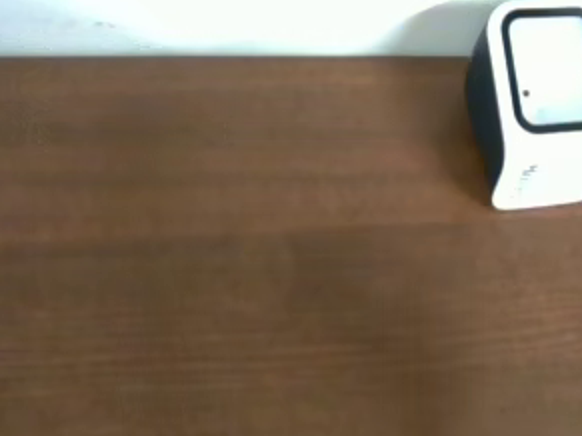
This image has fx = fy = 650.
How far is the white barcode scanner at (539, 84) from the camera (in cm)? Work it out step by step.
Actual size: about 14.5 cm
Edge pixels: (523, 0), (562, 202)
Size in the image = sqrt((562 - 523)^2 + (202 - 0)^2) = 206 px
Distance = focal length * actual size / size in the image = 650 * 14.5 / 206 = 45.8 cm
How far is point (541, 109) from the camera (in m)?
0.44
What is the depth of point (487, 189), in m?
0.49
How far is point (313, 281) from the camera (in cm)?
43.7
